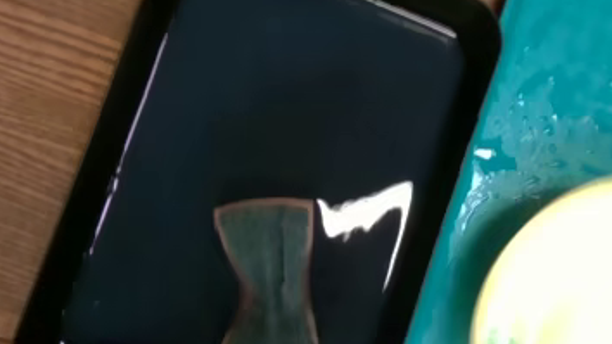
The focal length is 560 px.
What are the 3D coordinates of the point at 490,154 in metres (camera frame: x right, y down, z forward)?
(0.115, -0.011, 0.339)

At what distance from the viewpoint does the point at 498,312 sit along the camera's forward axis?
0.960ft

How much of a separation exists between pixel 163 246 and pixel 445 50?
0.202 metres

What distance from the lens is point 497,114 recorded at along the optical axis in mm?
341

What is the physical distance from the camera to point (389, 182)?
33.4 centimetres

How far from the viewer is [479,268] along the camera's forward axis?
33.4 centimetres

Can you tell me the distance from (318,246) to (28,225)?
0.159 metres

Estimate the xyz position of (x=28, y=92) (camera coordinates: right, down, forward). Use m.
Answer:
(-0.150, -0.043, 0.331)

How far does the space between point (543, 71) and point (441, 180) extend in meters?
0.100

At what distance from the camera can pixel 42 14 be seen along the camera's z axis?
0.334 m

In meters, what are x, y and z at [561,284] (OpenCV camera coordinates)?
(0.143, 0.063, 0.296)

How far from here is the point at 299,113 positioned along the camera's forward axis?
0.334 metres

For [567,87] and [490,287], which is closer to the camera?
[490,287]

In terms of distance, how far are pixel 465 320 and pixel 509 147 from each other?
0.364 ft

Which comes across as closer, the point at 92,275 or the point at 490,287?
the point at 490,287

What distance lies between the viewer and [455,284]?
0.333 metres

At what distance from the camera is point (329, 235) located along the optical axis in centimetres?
33.1

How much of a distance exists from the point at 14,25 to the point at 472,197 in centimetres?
27.7

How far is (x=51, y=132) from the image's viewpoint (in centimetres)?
33.0

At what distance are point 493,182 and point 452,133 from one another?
1.63 inches
